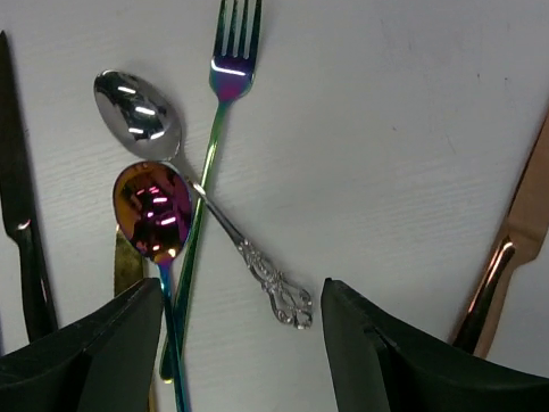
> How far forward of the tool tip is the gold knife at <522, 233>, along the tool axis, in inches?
2 in or so.
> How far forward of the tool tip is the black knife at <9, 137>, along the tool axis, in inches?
5 in or so.
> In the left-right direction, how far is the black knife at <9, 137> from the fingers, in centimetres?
Maybe 13 cm left.
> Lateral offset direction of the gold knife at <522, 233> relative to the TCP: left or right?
My answer: right.
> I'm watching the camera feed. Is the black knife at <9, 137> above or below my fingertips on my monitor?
The black knife at <9, 137> appears above the fingertips in the image.
